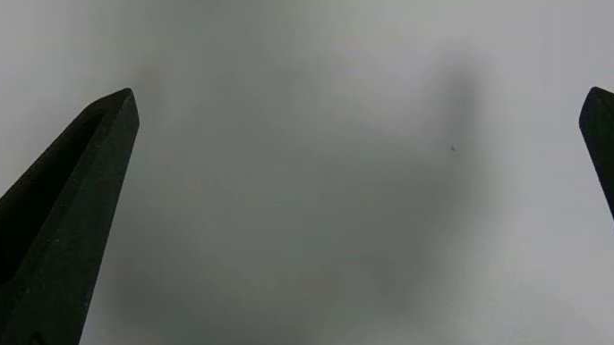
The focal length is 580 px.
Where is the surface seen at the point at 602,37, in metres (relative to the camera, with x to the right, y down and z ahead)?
(0.100, -0.046, 0.193)

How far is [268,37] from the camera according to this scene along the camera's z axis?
178 mm

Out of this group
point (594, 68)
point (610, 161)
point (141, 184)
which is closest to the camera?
point (610, 161)

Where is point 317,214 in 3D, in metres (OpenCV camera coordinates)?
(0.003, 0.012, 0.174)

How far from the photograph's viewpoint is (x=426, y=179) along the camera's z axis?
18.0cm

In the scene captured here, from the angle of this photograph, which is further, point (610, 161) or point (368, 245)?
point (368, 245)

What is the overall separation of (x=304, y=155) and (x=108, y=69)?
0.06 m

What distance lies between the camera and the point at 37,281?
3.02 inches

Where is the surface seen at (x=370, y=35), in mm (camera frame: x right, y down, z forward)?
(20, -44, 183)

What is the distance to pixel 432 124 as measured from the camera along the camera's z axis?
0.597ft

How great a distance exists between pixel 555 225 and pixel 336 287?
0.07m

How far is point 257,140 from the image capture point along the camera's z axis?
0.571 ft

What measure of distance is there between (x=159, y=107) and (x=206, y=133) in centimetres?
1.6

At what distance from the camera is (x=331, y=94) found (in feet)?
0.59

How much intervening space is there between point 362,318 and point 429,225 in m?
0.03

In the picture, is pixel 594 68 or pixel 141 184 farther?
pixel 594 68

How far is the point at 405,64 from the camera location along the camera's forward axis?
0.18 m

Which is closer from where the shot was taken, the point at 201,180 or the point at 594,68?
the point at 201,180

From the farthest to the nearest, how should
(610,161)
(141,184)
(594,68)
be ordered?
1. (594,68)
2. (141,184)
3. (610,161)

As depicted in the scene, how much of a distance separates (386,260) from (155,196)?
70mm

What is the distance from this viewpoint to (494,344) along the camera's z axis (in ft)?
0.58

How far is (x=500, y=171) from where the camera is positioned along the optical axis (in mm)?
183
